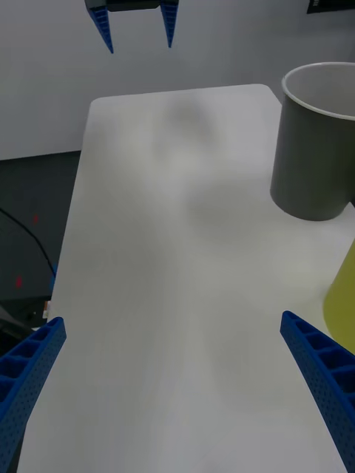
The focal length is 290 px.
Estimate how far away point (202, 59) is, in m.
1.585
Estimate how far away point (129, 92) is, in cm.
167.1
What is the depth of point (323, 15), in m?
1.500
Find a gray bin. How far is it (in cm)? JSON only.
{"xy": [310, 147], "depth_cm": 46.3}
